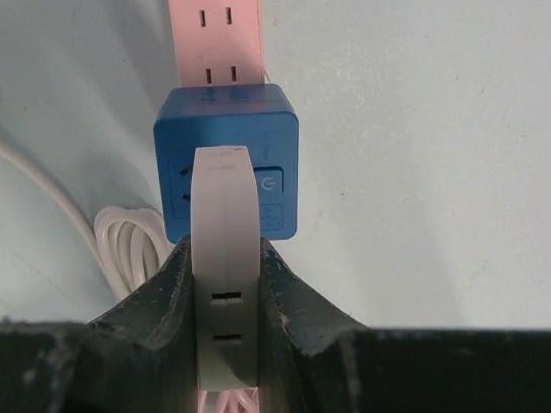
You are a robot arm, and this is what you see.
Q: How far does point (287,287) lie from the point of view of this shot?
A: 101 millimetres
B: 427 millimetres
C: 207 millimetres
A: A: 101 millimetres
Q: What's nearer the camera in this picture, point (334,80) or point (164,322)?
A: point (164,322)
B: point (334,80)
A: A: point (164,322)
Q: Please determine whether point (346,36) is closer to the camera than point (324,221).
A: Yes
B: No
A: A: Yes
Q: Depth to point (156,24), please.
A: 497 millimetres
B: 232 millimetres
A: B: 232 millimetres
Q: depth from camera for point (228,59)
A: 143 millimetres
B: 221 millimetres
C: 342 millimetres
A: B: 221 millimetres
